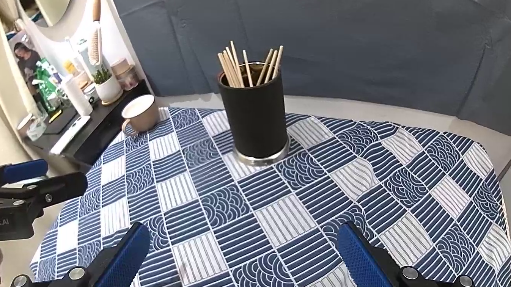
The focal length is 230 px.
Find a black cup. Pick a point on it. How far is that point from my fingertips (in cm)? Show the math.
Where the fingertips would meet: at (242, 223), depth ≈ 12.9 cm
Black cup: at (254, 109), depth ≈ 35.8 cm
Ahead = object depth − fingertip depth = 35.8 − 12.9 = 22.9 cm
Right of the fingertips ≈ 2.2 cm
Down from the fingertips ≈ -11.3 cm
Straight-line distance = √(ahead² + right² + down²) = √(22.9² + 2.2² + (-11.3)²) = 25.6 cm
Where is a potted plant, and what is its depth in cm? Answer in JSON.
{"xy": [109, 90], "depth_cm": 61.7}
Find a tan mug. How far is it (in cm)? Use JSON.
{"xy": [140, 114], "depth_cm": 55.0}
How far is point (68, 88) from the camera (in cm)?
55.8
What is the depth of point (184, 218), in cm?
38.8
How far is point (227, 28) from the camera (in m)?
0.479
